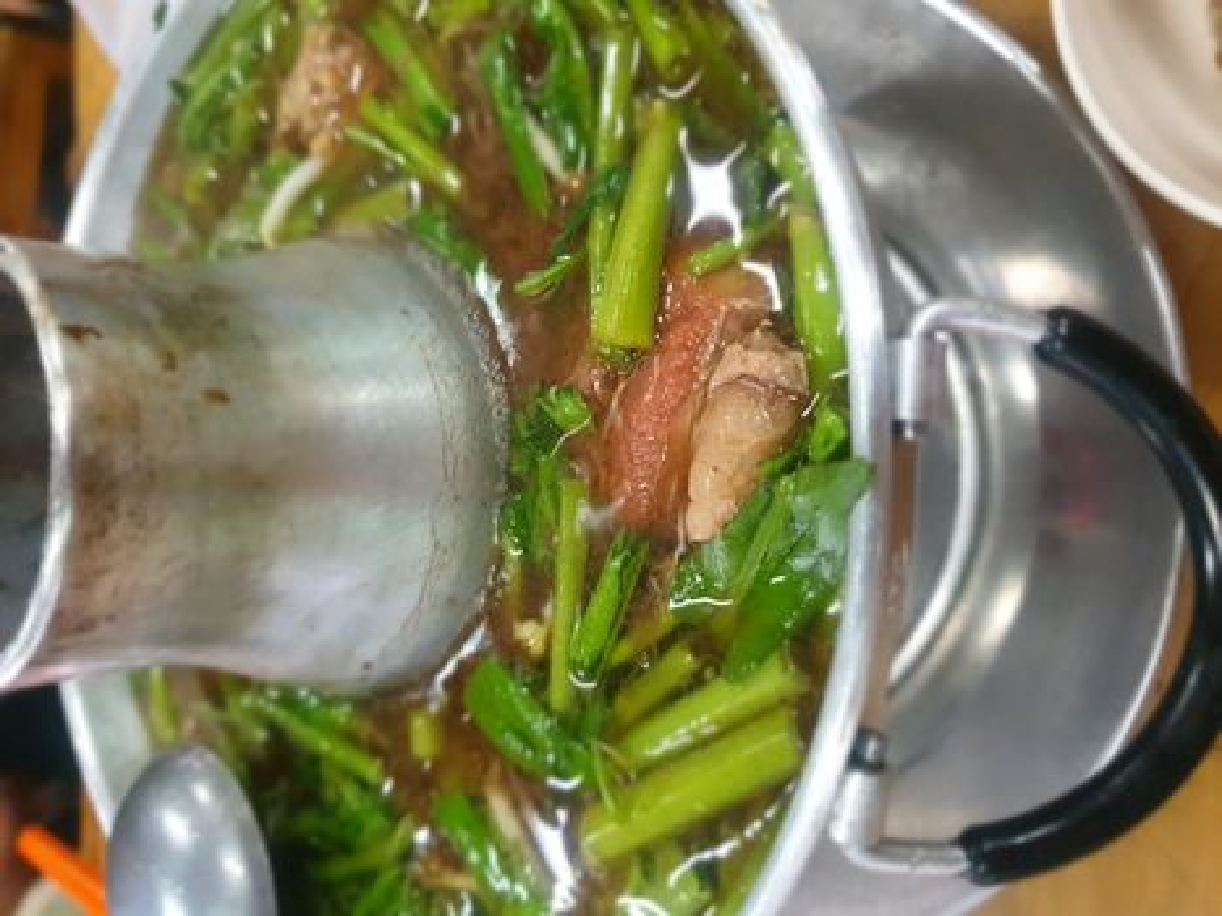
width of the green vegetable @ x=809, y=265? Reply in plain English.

The breadth of the green vegetable @ x=809, y=265 is about 0.9 centimetres.

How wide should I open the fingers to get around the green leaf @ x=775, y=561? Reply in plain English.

The width of the green leaf @ x=775, y=561 is 2.8 centimetres.

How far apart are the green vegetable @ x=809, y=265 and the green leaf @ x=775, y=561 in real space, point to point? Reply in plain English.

Straight-line distance, the green vegetable @ x=809, y=265 to the green leaf @ x=775, y=561: 6.6 centimetres.

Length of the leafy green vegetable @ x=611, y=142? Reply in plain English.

The real-world length of the leafy green vegetable @ x=611, y=142 comes to approximately 6.5 centimetres.

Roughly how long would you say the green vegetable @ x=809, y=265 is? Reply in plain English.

Based on the photo, the length of the green vegetable @ x=809, y=265 is estimated at 6.0 centimetres.

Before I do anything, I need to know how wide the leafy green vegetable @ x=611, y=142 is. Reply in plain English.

The leafy green vegetable @ x=611, y=142 measures 0.8 centimetres across.

